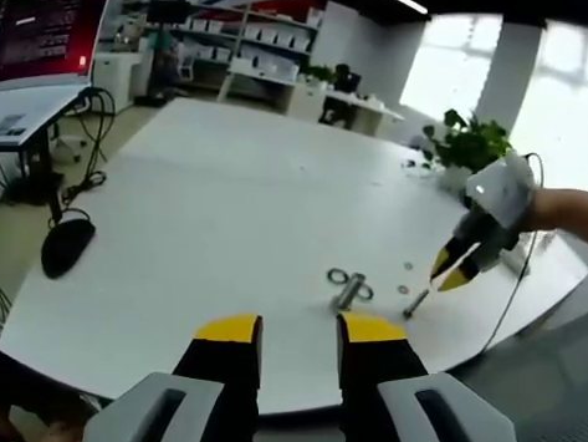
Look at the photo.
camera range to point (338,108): 362.7 cm.
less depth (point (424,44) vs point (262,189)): Point (262,189).
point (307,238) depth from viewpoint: 47.1 cm.
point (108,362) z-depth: 19.7 cm.
